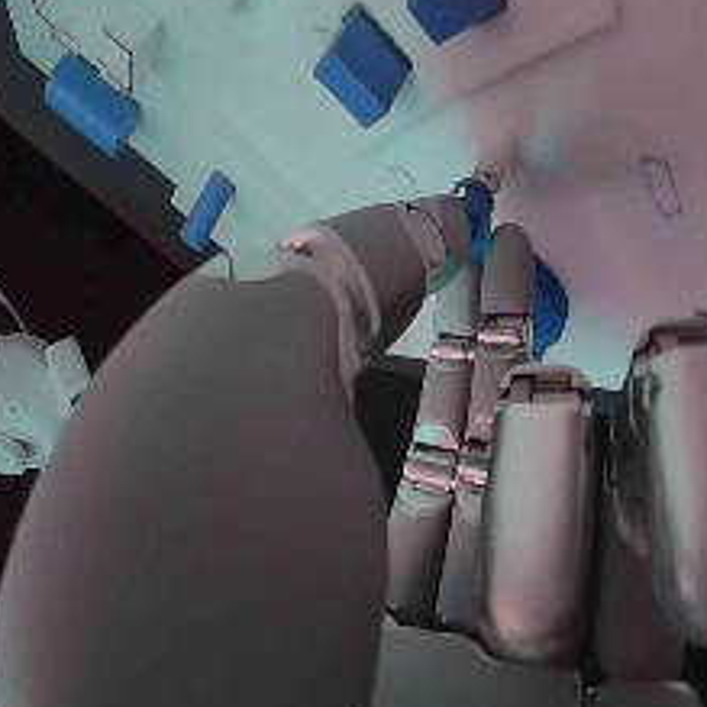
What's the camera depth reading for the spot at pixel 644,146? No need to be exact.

10 centimeters

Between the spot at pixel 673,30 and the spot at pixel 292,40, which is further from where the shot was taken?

the spot at pixel 292,40

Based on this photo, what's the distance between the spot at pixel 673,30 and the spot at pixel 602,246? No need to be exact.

8 centimeters

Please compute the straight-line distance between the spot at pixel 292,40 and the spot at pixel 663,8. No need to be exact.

11 centimeters

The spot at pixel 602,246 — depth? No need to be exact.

14 centimeters

